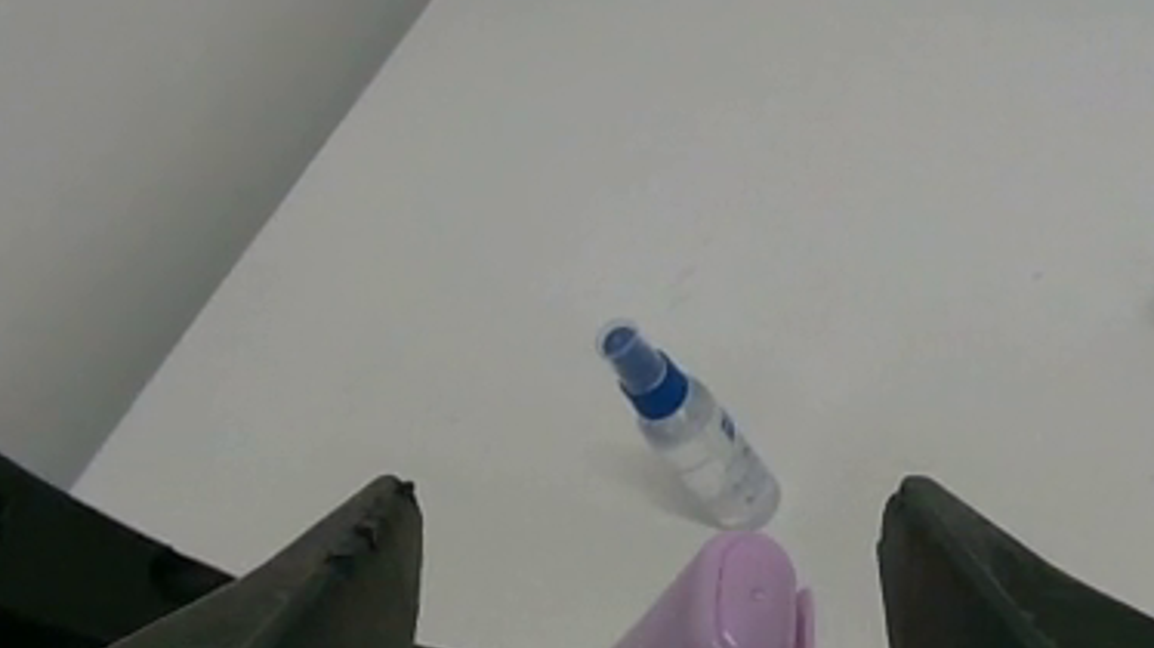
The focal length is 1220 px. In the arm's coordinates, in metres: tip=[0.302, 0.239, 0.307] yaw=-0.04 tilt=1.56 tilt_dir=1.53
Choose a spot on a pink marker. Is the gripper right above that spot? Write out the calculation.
Pink marker: pixel (723, 646)
Where the gripper would land: (743, 614)
Offset right in the image ~ -0.004 m
Offset up in the image ~ -0.004 m
Image right, in the arm's axes = (cos(yaw), sin(yaw)) = (cos(-0.04), sin(-0.04)) = (0.999, -0.040)
Image up, in the arm's axes = (-sin(yaw), cos(yaw)) = (0.040, 0.999)
Move = offset right * image right + offset up * image up = -0.004 * (0.999, -0.040) + (-0.004) * (0.040, 0.999) = (-0.004, -0.004) m
New position = tip + move = (0.302, 0.239) + (-0.004, -0.004) = (0.298, 0.235) m
Distance to move = sqrt((-0.004)**2 + (-0.004)**2) = 0.006 m
Lined up (within 0.02 m)? 0.006 < 0.02, so yes
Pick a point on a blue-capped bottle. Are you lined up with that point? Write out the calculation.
Blue-capped bottle: pixel (683, 418)
Where the gripper would land: (743, 614)
Offset right in the image ~ -0.094 m
Offset up in the image ~ 0.195 m
Image right, in the arm's axes = (cos(yaw), sin(yaw)) = (cos(-0.04), sin(-0.04)) = (0.999, -0.040)
Image up, in the arm's axes = (-sin(yaw), cos(yaw)) = (0.040, 0.999)
Move = offset right * image right + offset up * image up = -0.094 * (0.999, -0.040) + 0.195 * (0.040, 0.999) = (-0.086, 0.199) m
New position = tip + move = (0.302, 0.239) + (-0.086, 0.199) = (0.216, 0.438) m
Distance to move = sqrt((-0.086)**2 + 0.199**2) = 0.217 m
Lined up (within 0.02 m)? 0.217 >= 0.02, so no
